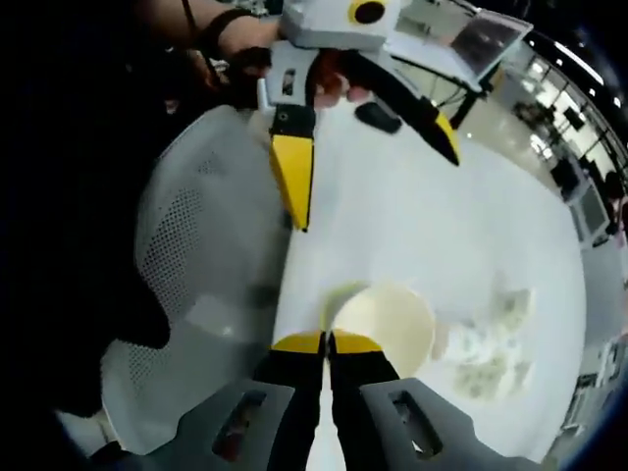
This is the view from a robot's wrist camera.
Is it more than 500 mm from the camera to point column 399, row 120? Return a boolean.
False
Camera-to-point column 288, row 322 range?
225 mm or so.
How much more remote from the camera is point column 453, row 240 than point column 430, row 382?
By about 81 mm.
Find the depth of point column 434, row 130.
About 140 mm.
